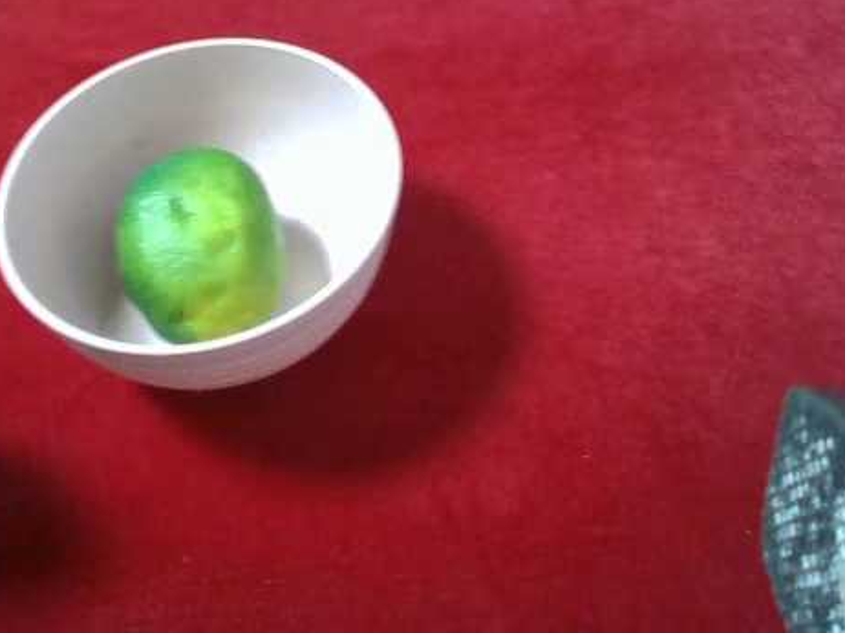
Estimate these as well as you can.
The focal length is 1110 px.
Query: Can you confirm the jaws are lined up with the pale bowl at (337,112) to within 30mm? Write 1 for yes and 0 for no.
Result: 0
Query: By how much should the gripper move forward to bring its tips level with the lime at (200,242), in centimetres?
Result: 26.9cm
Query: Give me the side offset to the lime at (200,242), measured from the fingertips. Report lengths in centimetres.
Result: 3.2cm left
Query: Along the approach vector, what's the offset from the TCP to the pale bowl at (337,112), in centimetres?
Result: 32.2cm
